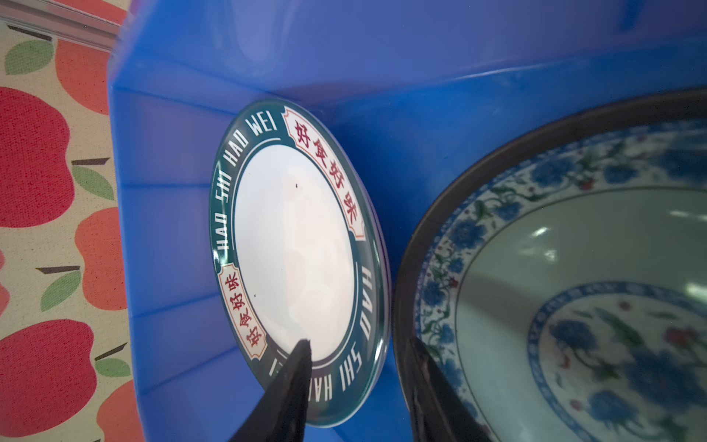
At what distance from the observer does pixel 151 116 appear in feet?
0.58

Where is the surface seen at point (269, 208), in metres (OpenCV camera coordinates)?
(-0.063, -0.002, 0.178)

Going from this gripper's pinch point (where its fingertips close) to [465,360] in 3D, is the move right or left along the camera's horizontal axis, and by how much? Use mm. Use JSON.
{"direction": "right", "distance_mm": 47}

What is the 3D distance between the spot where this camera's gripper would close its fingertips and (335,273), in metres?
0.05

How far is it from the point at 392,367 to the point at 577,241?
10.8 centimetres

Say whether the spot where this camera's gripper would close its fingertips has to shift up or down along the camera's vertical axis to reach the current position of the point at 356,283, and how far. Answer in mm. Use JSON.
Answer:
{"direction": "up", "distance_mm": 19}

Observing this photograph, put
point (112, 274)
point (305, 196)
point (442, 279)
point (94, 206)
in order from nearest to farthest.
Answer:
point (442, 279) < point (305, 196) < point (94, 206) < point (112, 274)

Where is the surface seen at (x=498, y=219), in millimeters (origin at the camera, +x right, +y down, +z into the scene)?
(53, 3, 92)

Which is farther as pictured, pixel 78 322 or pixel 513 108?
pixel 78 322

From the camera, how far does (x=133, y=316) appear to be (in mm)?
190

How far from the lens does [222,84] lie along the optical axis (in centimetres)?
13.7

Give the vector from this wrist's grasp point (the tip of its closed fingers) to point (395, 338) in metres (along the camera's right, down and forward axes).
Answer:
(0.019, 0.004, 0.019)

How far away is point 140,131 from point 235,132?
72 millimetres

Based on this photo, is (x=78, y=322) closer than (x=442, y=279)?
No

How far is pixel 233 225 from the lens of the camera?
205 millimetres

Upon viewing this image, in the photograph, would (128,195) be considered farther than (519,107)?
Yes

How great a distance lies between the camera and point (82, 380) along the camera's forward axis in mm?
458

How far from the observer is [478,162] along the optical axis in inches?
3.38

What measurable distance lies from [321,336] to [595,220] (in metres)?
0.14

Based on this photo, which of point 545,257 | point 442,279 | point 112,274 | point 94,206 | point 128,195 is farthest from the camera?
point 112,274

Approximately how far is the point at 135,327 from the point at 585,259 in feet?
0.91

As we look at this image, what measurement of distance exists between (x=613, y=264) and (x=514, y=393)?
0.06 m

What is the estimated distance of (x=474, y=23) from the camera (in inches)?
2.66

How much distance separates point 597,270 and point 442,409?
0.206 feet

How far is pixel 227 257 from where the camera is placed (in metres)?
0.21

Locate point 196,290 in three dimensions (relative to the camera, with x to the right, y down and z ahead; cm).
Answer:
(-14.2, 6.6, 21.7)

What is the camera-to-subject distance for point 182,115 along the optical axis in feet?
0.62
